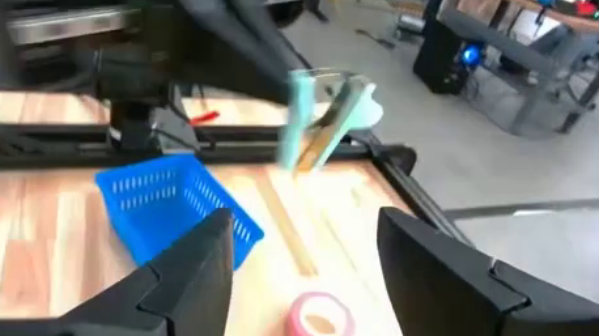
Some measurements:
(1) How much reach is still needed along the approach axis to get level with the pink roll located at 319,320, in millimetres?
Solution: 225 mm
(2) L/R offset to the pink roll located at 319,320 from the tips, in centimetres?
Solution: Right: 3.1 cm
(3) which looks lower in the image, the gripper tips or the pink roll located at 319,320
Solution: The pink roll located at 319,320
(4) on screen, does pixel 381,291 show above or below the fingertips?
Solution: Below
